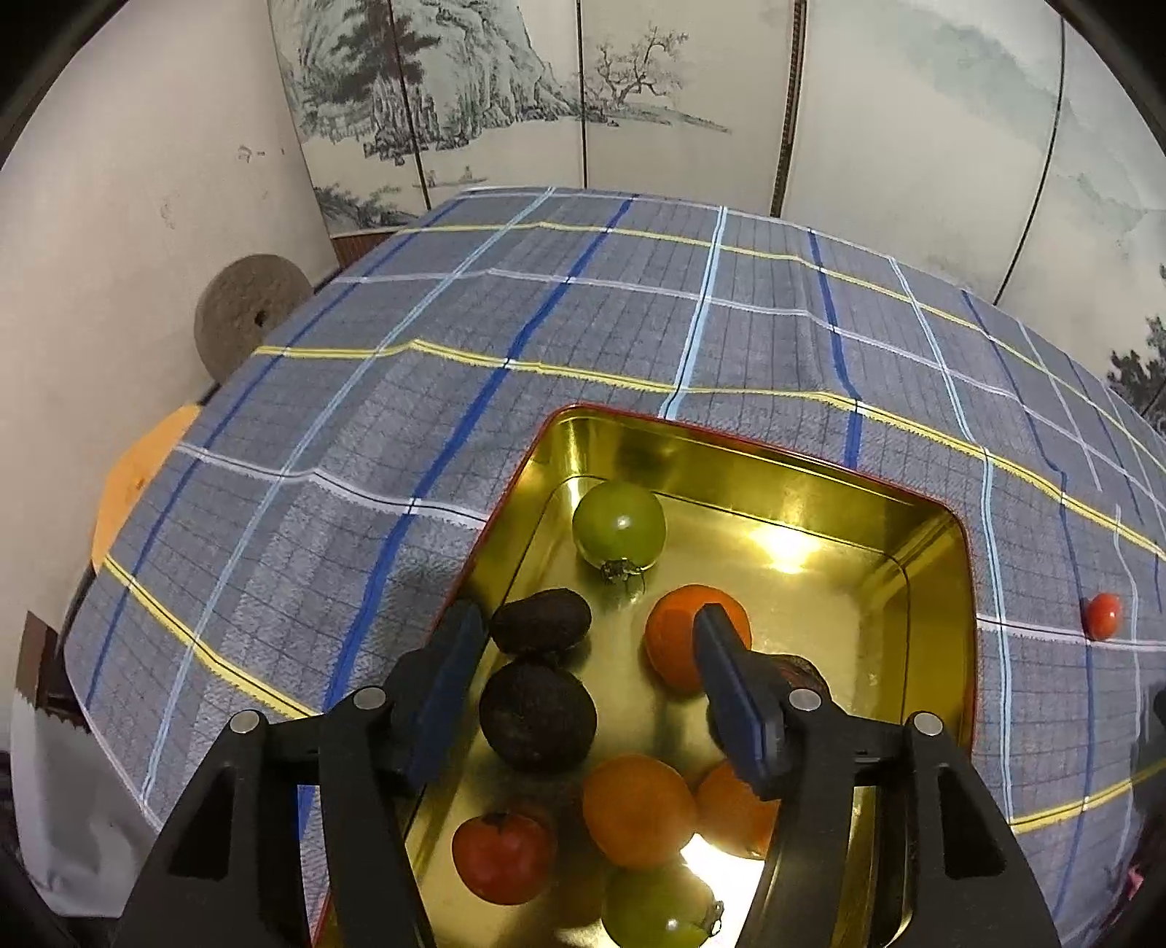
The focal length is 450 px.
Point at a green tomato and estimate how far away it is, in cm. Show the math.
Position in the image: (619, 525)
Edge pixels: (578, 504), (660, 554)
Size in pixels = sqrt((660 - 578)^2 + (554 - 504)^2) = 96 px
Real size: about 3.6 cm
Distance = focal length * real size / size in pixels = 450 * 3.6 / 96 = 16.9 cm
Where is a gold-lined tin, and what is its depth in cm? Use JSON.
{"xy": [940, 554], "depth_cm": 14.3}
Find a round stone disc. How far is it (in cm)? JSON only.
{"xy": [248, 313], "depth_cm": 103.7}
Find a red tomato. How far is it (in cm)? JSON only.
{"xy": [503, 857], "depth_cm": 9.9}
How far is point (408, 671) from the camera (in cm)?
8.2
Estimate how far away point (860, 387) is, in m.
0.24
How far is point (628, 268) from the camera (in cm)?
32.7
